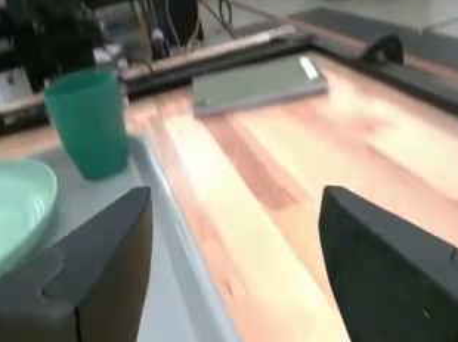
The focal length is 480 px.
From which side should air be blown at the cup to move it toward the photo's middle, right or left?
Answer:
Left.
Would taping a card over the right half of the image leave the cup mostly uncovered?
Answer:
Yes.
